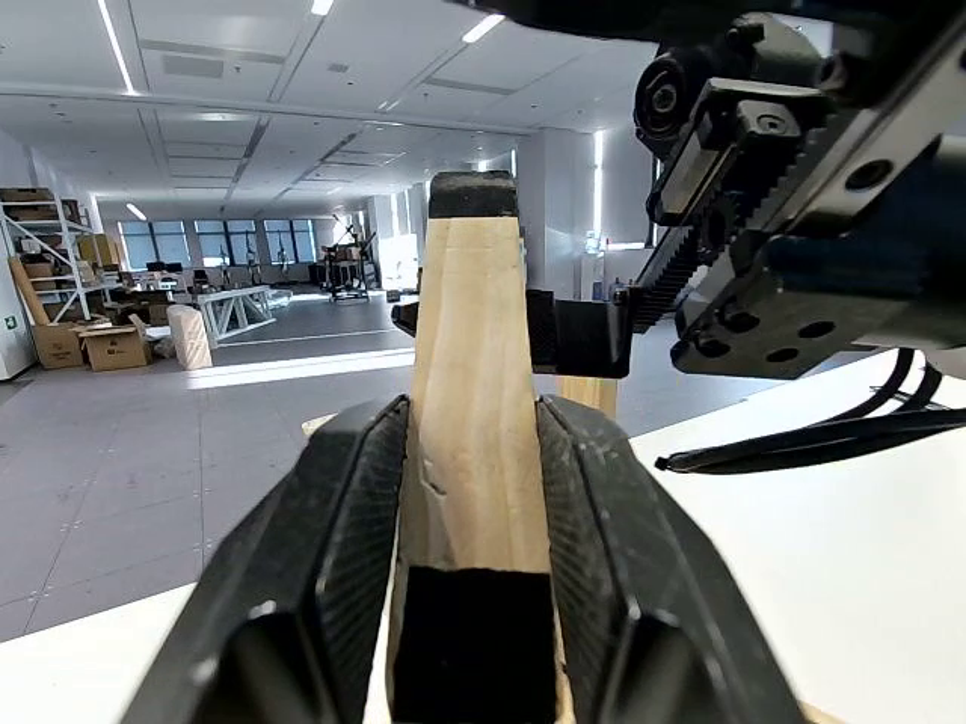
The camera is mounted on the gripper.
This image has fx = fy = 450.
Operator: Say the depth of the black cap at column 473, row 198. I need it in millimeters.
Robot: The black cap at column 473, row 198 has a depth from the camera of 126 millimeters.
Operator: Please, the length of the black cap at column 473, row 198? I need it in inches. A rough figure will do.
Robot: Physically, the black cap at column 473, row 198 is about 1 inch in length.
